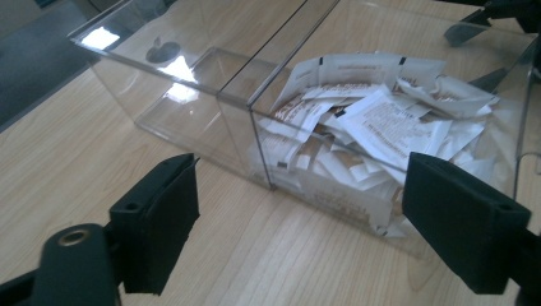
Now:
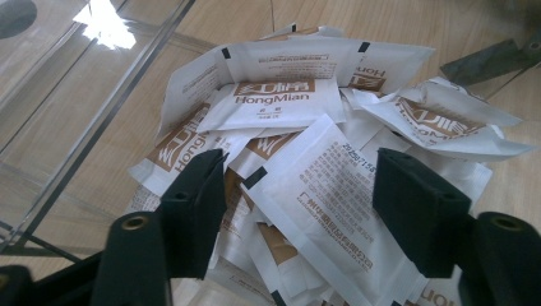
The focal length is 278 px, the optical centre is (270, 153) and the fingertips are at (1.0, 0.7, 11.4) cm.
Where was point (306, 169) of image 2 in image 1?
[367, 112]
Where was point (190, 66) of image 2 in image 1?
[303, 64]
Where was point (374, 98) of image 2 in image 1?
[409, 84]
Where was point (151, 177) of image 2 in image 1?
[270, 125]
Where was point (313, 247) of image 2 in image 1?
[371, 146]
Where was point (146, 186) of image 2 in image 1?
[267, 129]
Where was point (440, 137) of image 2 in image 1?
[449, 105]
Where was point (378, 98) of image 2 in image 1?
[412, 87]
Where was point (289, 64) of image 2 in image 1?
[355, 71]
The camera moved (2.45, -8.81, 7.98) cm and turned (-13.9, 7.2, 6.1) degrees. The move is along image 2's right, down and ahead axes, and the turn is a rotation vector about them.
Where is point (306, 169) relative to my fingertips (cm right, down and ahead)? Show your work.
In image 1: (367, 112)
Lens distortion: small
Without the rotation = (367, 112) rotated by (13.9, -7.2, -6.1) degrees = (326, 33)
Shift in y = 33 - 169 = -136 px
Pixels from centre = 33 - 153 = -120 px
Depth = (focal length * move down - pixels from centre * move ahead) / shift = (278 * (-8.81) - (-120) * 7.98) / (-136) = (-2449.18 - (-957.6)) / (-136) = -1491.58 / (-136) = 11.0 cm
Right of the camera = (x - centre x) * depth / focal length = (306 - 270) * 11.0 / 278 = 1.4 cm
Down from the camera = (y - centre y) * depth / focal length = (169 - 153) * 11.0 / 278 = 0.6 cm
Offset = (right, down, depth) - fingertips = (1.4, 0.6, 11.0) - (1.0, 0.7, 11.4) = (0.4, -0.1, -0.4) cm
Would the fingertips close on that exact spot? yes
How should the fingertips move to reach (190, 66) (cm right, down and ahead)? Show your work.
In image 1: (303, 64)
Lens distortion: small
Without the rotation = (303, 64) rotated by (13.9, -7.2, -6.1) degrees = (255, -19)
Shift in y = -19 - 66 = -85 px
Pixels from centre = -19 - 153 = -172 px
Depth = (focal length * move down - pixels from centre * move ahead) / shift = (278 * (-8.81) - (-172) * 7.98) / (-85) = (-2449.18 - (-1372.56)) / (-85) = -1076.62 / (-85) = 12.7 cm
Right of the camera = (x - centre x) * depth / focal length = (190 - 270) * 12.7 / 278 = -3.7 cm
Down from the camera = (y - centre y) * depth / focal length = (66 - 153) * 12.7 / 278 = -4.0 cm
Offset = (right, down, depth) - fingertips = (-3.7, -4.0, 12.7) - (1.0, 0.7, 11.4) = (-4.7, -4.7, 1.3) cm
Would the fingertips close on that exact spot? no
